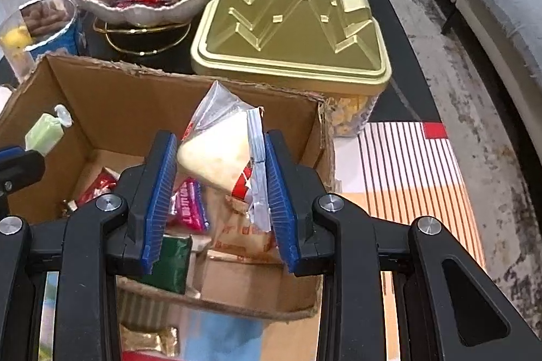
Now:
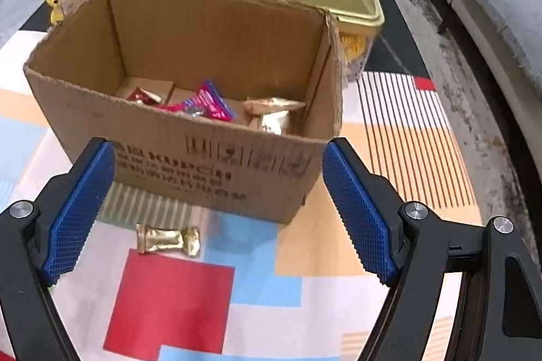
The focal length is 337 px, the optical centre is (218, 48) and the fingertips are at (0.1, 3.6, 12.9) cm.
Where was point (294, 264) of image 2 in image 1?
out of view
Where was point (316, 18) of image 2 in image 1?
[305, 105]
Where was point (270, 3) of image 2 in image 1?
[247, 90]
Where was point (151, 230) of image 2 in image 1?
[127, 330]
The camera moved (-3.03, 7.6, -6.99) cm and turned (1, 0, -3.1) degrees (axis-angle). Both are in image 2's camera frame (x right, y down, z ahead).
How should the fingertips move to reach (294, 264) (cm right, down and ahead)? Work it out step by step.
In image 1: out of view, so can't triangulate
Estimated depth ≈ 25.4 cm
Right of the camera ≈ 6.9 cm
Down from the camera ≈ 19.6 cm
From the fingertips = (right, down, depth) − fingertips = (6.9, 19.6, 25.4) − (0.1, 3.6, 12.9) = (6.8, 16.0, 12.5) cm
Between the fingers? no
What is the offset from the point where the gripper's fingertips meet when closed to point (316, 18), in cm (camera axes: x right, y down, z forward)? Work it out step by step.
In image 1: (305, 105)
Lens distortion: small
With the camera's turn undone = (305, 105) rotated by (-1, 0, 3.1) degrees = (302, 116)
Parallax in y = 116 − 18 = 98 px
Pixels from centre = 116 − 48 = 68 px
Depth = (focal length × move down − pixels from centre × move ahead) / parallax = (337 × 7.6 − 68 × (-6.99)) / 98 = (2561.2 − (-475.32)) / 98 = 3036.52 / 98 = 31.0 cm
Right of the camera ≈ 9.3 cm
Down from the camera ≈ -2.9 cm
From the fingertips = (right, down, depth) − fingertips = (9.3, -2.9, 31.0) − (0.1, 3.6, 12.9) = (9.2, -6.5, 18.1) cm
Between the fingers? no
